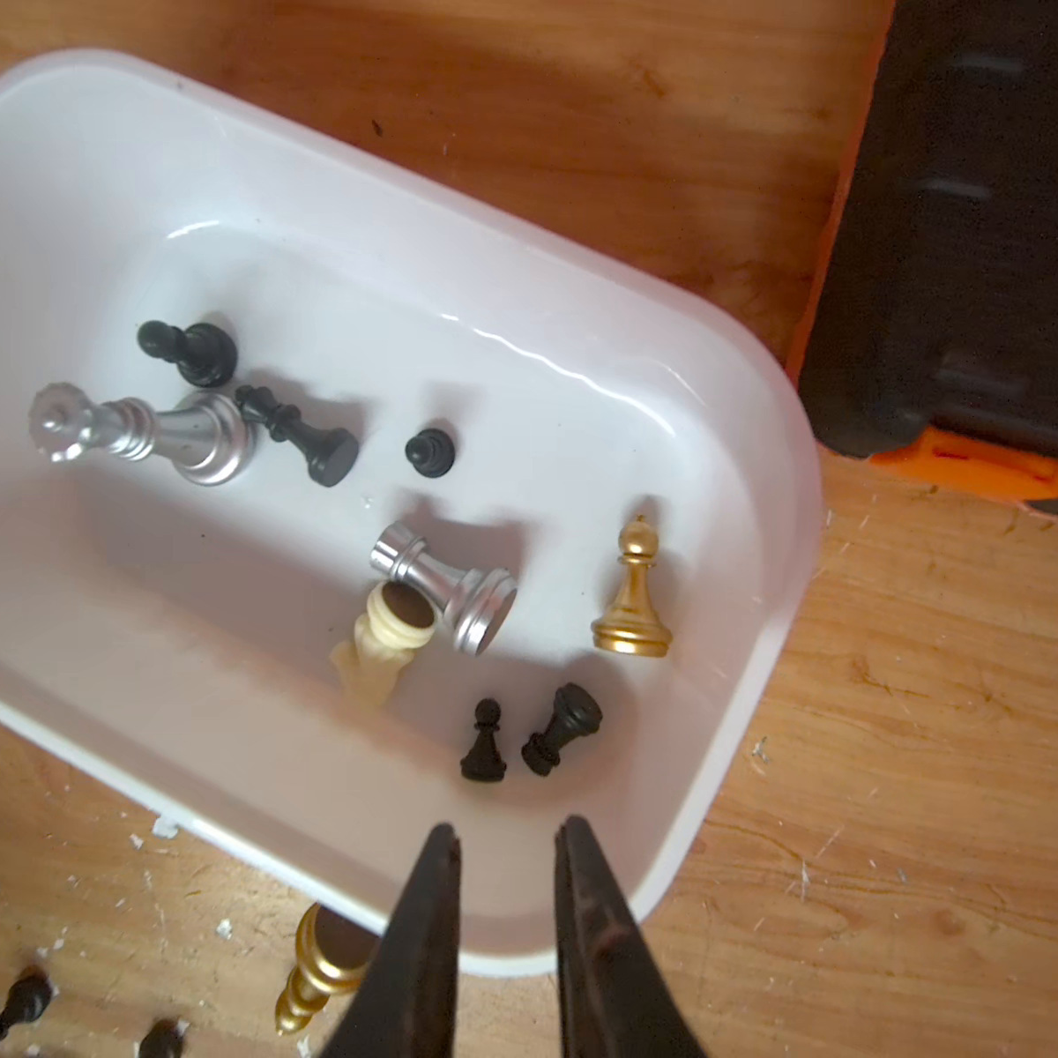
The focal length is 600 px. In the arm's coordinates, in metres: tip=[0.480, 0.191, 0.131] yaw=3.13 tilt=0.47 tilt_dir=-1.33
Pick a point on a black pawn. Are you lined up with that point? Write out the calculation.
Black pawn: at (573, 721)
Going straight down, the gripper lands at: (556, 670)
Offset right in the picture: about 0.006 m
Offset up in the picture: about -0.013 m
Picture right, in the arm's axes = (cos(yaw), sin(yaw)) = (cos(3.13), sin(3.13)) = (-1.000, 0.012)
Picture up, in the arm's axes = (-sin(yaw), cos(yaw)) = (-0.012, -1.000)
Move = offset right * picture right + offset up * picture up = 0.006 * (-1.000, 0.012) + (-0.013) * (-0.012, -1.000) = (-0.006, 0.013) m
Goal = tip + move = (0.480, 0.191) + (-0.006, 0.013) = (0.474, 0.204) m
Distance to move = sqrt((-0.006)^2 + 0.013^2) = 0.014 m
Lined up (within 0.02 m)? 0.014 < 0.02, so yes
